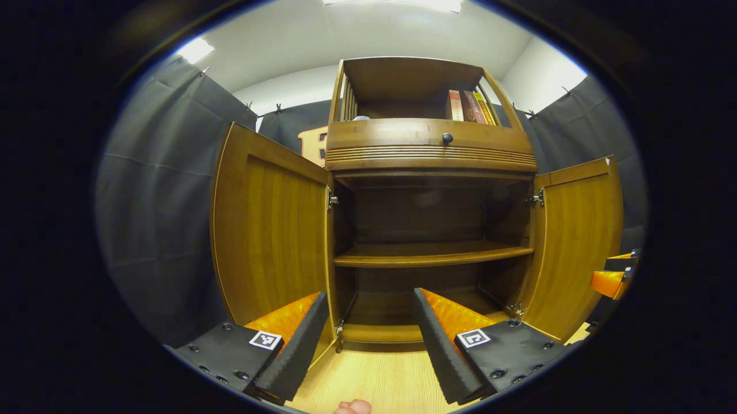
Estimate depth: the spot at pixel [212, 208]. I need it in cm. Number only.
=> 13.1
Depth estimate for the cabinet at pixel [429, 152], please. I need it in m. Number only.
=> 0.391
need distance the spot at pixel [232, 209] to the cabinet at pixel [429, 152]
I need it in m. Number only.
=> 0.398
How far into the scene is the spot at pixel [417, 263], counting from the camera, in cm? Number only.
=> 38.3
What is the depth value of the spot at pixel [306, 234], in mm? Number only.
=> 321
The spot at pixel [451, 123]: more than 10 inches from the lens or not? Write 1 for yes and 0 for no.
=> 1
